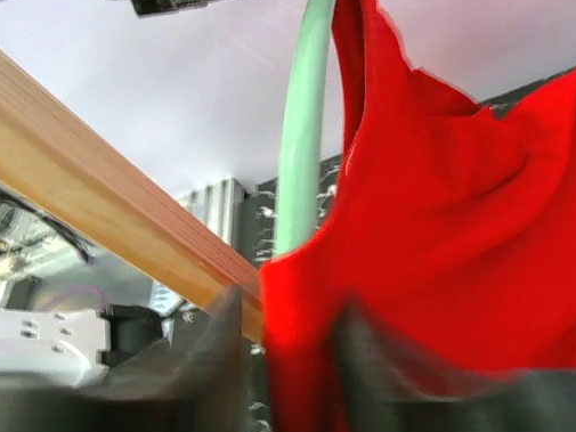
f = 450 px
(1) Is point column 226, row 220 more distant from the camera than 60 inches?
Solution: No
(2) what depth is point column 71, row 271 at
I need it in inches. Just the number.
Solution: 30.7
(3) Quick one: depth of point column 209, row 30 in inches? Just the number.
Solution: 19.8
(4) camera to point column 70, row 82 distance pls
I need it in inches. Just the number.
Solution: 21.9
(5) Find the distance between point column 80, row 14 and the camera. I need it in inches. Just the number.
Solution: 19.1
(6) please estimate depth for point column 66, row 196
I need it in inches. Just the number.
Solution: 5.0
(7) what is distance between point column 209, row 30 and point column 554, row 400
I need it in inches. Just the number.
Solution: 20.9
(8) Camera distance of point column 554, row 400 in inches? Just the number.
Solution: 1.2
